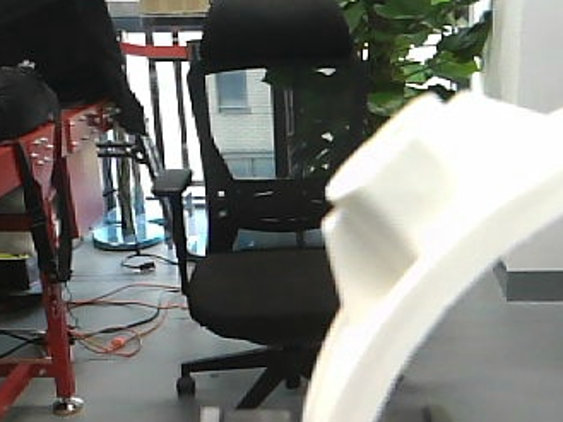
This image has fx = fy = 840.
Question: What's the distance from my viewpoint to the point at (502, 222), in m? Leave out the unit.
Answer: 0.08

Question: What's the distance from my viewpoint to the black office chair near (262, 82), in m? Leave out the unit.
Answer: 2.27

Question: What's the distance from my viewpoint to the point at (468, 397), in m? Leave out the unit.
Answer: 2.22

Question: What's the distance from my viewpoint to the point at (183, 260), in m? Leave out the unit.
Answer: 2.17

